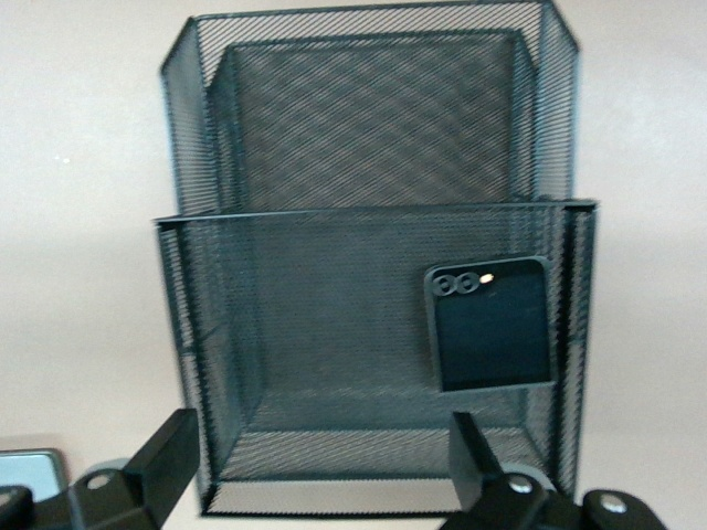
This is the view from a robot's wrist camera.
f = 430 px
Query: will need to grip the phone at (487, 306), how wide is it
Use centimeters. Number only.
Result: 7.0
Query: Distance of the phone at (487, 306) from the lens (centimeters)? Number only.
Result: 25.5
